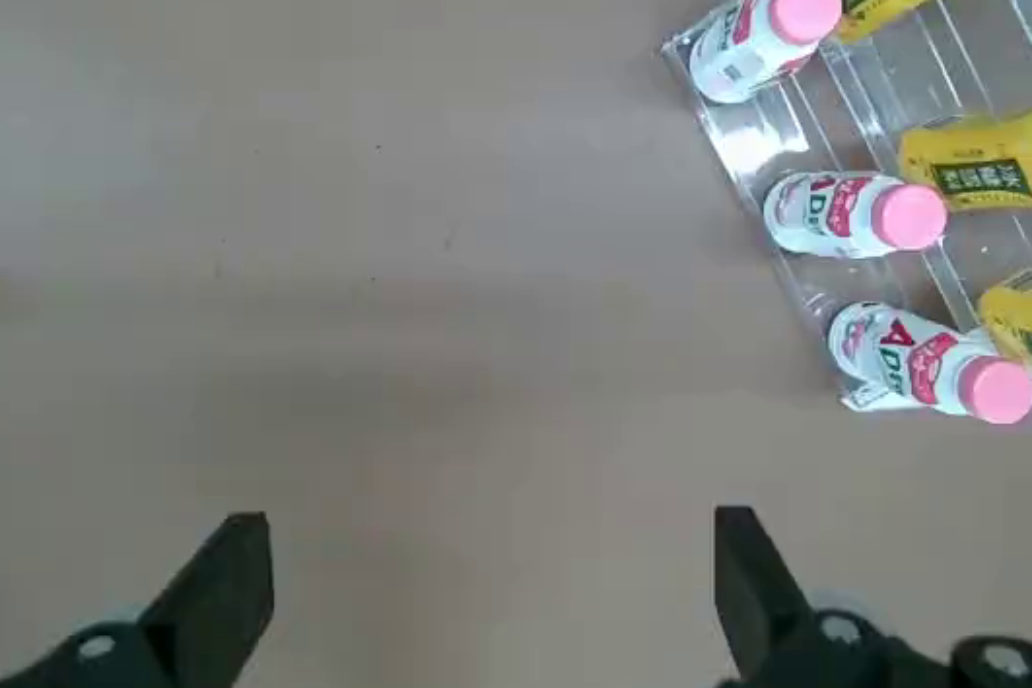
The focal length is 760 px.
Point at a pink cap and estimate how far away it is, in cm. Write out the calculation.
Position in the image: (803, 14)
Edges: (770, 8), (840, 8)
Size in pixels = 840 - 770 = 70 px
True size ≈ 4.0 cm
Depth = focal length * true size / size in pixels = 760 * 4.0 / 70 = 43.4 cm
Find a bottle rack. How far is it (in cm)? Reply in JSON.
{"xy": [846, 96], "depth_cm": 62.5}
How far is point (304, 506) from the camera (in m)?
0.655
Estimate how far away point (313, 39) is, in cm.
62.8
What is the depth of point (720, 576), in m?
0.131
